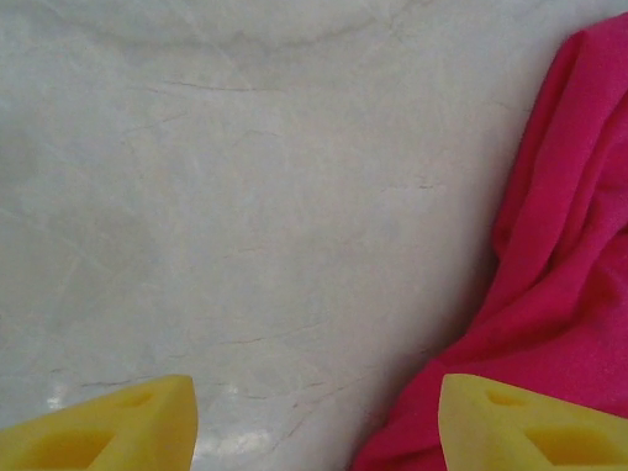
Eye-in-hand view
Question: How big is the depth gap between point (84, 206) and point (62, 435)?
Answer: approx. 6.9 cm

Question: Point (198, 88) or point (431, 79), which one's closer?
Answer: point (198, 88)

Question: How far off is point (196, 77) from whoever took this picture?
Answer: approx. 15.3 cm

